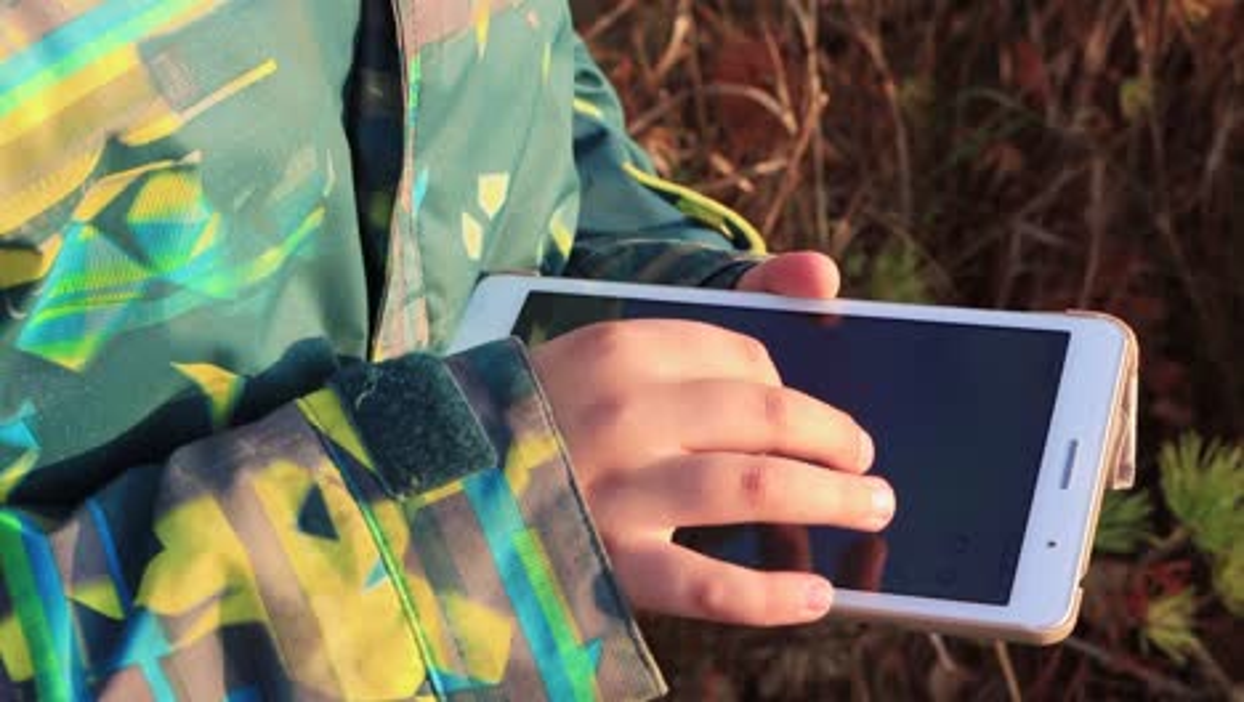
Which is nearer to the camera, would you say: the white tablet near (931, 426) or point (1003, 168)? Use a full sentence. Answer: Of the white tablet near (931, 426) and point (1003, 168), the camera is closer to the white tablet near (931, 426).
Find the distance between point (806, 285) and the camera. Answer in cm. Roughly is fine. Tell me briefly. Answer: Point (806, 285) is at a depth of 95 centimetres.
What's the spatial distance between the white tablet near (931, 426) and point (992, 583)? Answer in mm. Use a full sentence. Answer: The distance from the white tablet near (931, 426) to point (992, 583) is 61 millimetres.
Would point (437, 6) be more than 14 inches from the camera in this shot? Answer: Yep
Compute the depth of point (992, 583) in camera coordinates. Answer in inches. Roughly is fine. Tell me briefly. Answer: Point (992, 583) has a depth from the camera of 36 inches.
